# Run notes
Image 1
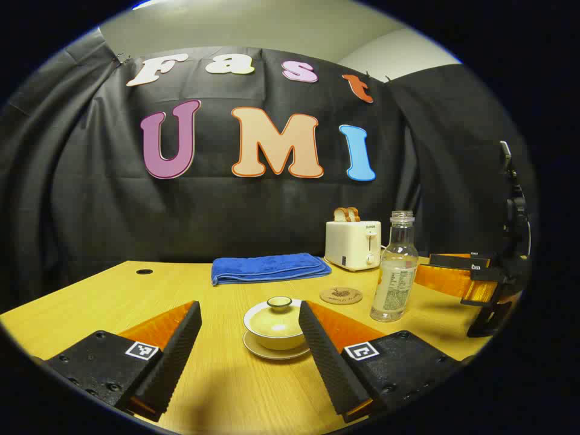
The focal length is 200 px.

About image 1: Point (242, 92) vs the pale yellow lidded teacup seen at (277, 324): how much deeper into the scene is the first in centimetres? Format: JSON {"estimate_cm": 45.3}
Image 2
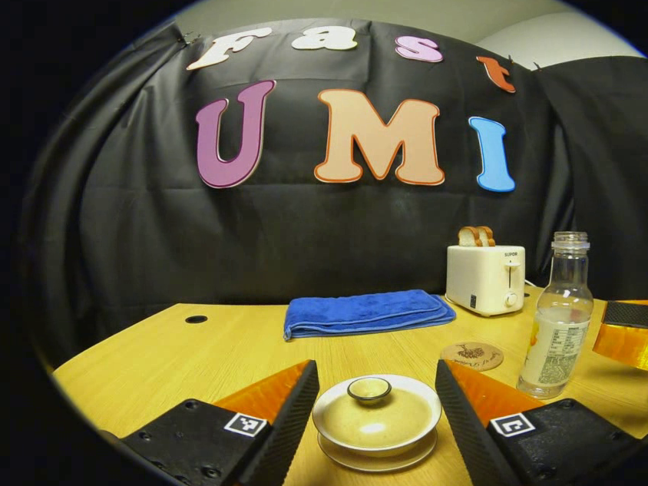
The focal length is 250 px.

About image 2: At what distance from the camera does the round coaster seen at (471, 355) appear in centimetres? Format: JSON {"estimate_cm": 25.1}
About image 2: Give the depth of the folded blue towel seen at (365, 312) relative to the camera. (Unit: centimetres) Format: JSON {"estimate_cm": 47.6}
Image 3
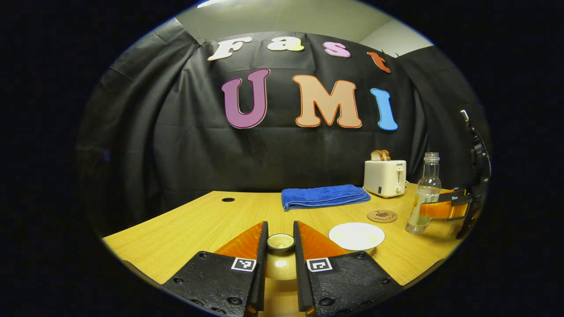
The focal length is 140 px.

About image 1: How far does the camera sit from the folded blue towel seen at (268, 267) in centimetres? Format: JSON {"estimate_cm": 54.1}
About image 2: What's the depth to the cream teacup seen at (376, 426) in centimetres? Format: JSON {"estimate_cm": 10.1}
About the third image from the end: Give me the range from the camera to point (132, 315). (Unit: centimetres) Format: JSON {"estimate_cm": 19.7}
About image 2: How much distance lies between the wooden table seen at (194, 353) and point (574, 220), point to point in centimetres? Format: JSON {"estimate_cm": 115.1}
